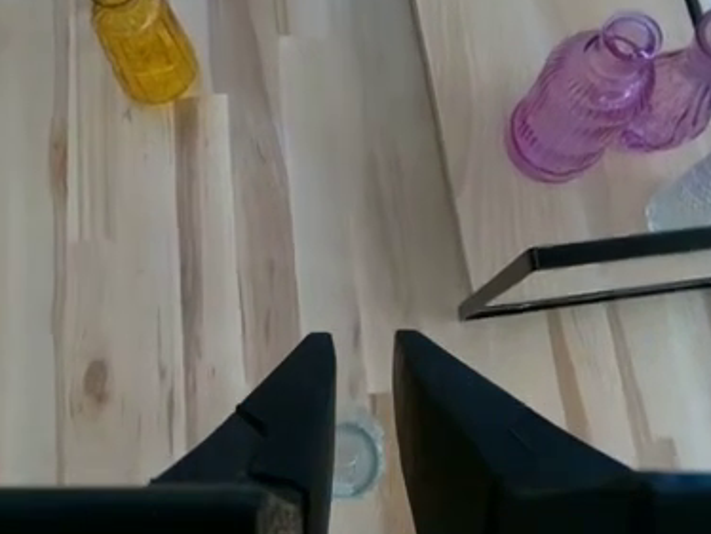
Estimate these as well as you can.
- i want the ribbed pink vase at (588, 97) where the small amber vase at (139, 33) is. how far left/right, up/down and forward/back in camera terms? In mm, please.
= left: 275 / up: 67 / forward: 87
- With fingers that open to 34 millimetres, is the ribbed pink vase at (588, 97) too wide for the gripper to close around it?
= Yes
